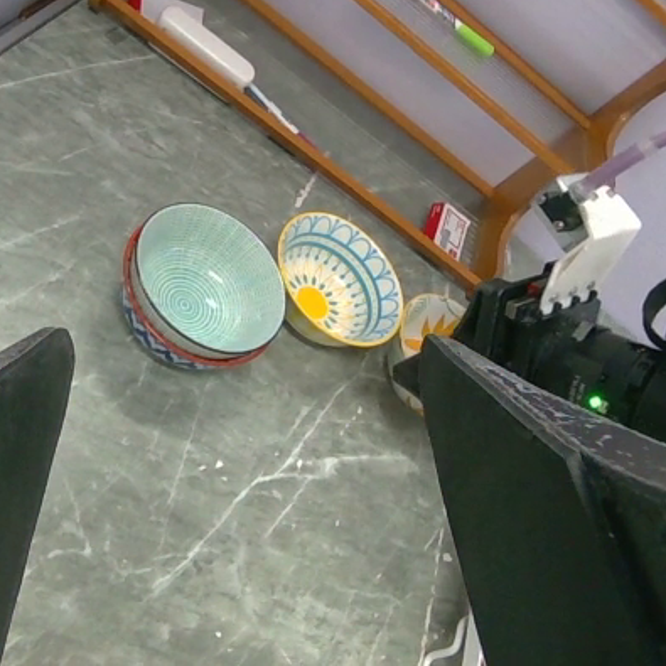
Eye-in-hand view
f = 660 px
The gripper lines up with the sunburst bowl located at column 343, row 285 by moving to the right.
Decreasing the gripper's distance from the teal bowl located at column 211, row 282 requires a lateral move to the left.
